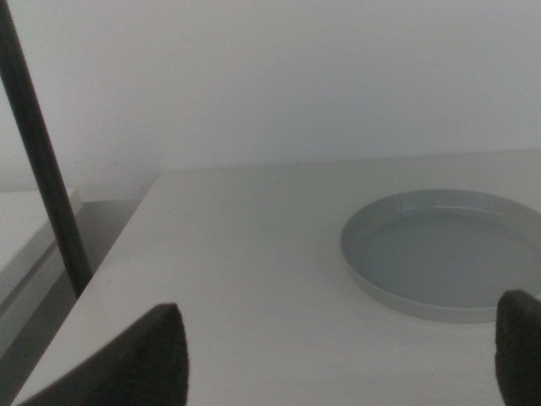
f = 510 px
i need the depth for the grey-blue bowl @ (452,250)
[inches]
Answer: 17.7
Should the end effector go left or right so it's aligned with the grey-blue bowl @ (452,250)?
Answer: right
